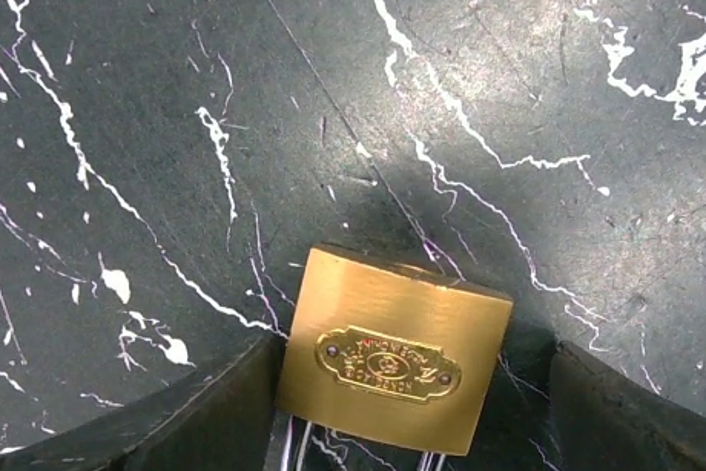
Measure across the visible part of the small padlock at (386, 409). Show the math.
True size ~ 4.6 cm
Edge pixels: (280, 383), (473, 431)
Size in pixels = sqrt((473 - 280)**2 + (431 - 383)**2) = 199 px
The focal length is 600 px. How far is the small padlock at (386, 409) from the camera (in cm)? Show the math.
Distance from the camera = focal length * true size / size in pixels = 600 * 4.6 / 199 = 13.9 cm
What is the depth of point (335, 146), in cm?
14.4
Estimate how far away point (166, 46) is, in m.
0.140
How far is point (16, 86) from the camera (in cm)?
14.2
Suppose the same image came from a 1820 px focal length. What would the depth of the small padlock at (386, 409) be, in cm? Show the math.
Distance from the camera = focal length * true size / size in pixels = 1820 * 4.6 / 199 = 42.1 cm
